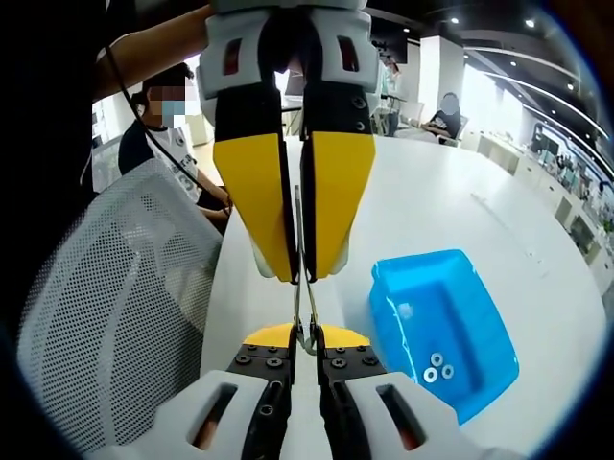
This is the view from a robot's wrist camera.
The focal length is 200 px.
The depth at the surface at (418, 324) is 17.6 centimetres.
Comparing how far the surface at (190, 134) and the surface at (411, 326) are from the camera, the nearer is the surface at (411, 326).
From the lens, the surface at (179, 170) is about 68.5 centimetres away.
Depth-wise, of the surface at (201, 122) and the surface at (342, 233), the nearer is the surface at (342, 233).
The surface at (360, 363) and the surface at (190, 134) sit about 433.2 centimetres from each other.
Along the camera's viewing axis, the surface at (360, 363) is 6.7 centimetres out.
